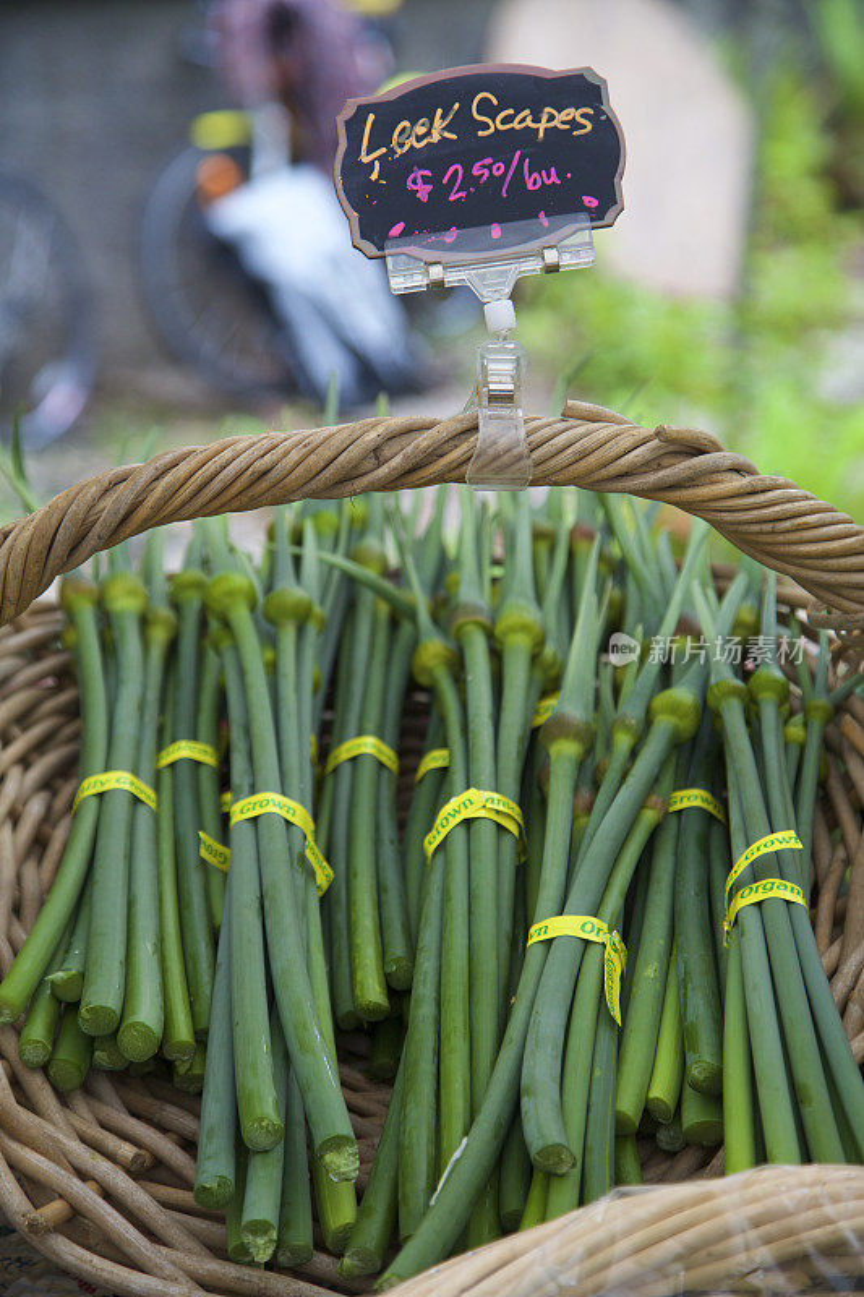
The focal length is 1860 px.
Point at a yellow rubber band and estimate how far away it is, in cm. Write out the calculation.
Pixel: (590, 934)
Edges: (556, 915), (621, 980)
Size in pixels = √((621 − 556)² + (980 − 915)²) = 92 px
Real size ≈ 2.9 cm
Depth = focal length × real size / size in pixels = 1860 × 2.9 / 92 = 58.6 cm
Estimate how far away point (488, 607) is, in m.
0.680
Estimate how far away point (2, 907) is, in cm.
63.2
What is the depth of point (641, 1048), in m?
0.576
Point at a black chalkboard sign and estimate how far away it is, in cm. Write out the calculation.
Pixel: (479, 158)
Edges: (336, 177), (621, 138)
Size in pixels = √((621 − 336)² + (177 − 138)²) = 288 px
Real size ≈ 9.1 cm
Depth = focal length × real size / size in pixels = 1860 × 9.1 / 288 = 58.8 cm
